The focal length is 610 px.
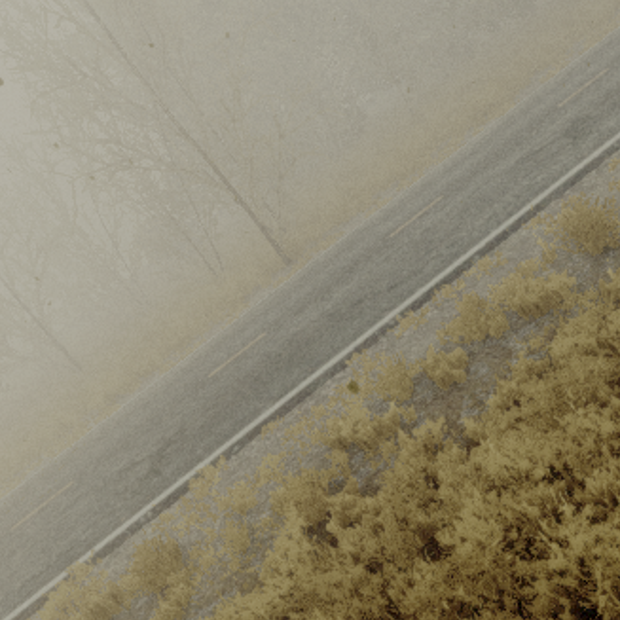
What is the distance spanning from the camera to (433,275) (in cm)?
1032

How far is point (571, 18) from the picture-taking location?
24370 mm

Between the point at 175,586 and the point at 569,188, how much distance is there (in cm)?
862

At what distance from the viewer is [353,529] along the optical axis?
5.66m

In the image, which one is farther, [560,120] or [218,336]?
[218,336]

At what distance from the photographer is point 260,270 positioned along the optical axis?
21.2 metres

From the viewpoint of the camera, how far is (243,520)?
7588 mm

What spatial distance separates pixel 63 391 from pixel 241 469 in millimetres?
16735

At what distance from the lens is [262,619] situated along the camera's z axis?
555 cm

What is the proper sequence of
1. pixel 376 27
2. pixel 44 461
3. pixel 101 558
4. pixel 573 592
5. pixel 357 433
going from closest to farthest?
pixel 573 592, pixel 357 433, pixel 101 558, pixel 44 461, pixel 376 27

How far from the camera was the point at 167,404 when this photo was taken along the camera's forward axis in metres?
13.2

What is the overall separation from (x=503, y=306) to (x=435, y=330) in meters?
1.11

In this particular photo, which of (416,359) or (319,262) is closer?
(416,359)

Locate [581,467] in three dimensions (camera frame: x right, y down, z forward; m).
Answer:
(2.25, 1.30, 4.67)

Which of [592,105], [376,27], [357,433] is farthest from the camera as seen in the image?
[376,27]

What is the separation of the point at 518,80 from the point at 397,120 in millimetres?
9530

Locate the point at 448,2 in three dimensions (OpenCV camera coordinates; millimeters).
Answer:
(6842, -14366, 31138)

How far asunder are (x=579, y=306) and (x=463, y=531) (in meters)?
3.57

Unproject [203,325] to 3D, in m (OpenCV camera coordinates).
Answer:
(-3.11, 0.60, 18.99)

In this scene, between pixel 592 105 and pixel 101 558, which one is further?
pixel 592 105

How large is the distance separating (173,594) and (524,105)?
15.3 metres

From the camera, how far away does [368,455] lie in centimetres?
699

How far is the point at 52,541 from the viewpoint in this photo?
1060 centimetres
